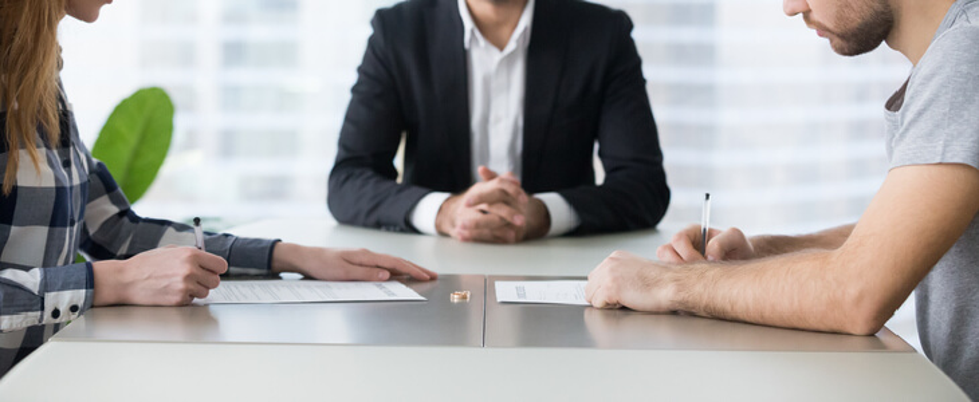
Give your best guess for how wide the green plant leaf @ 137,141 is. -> 0.13 m.
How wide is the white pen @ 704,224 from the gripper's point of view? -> 0.01 m.
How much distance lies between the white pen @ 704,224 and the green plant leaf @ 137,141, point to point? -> 1.28 m.
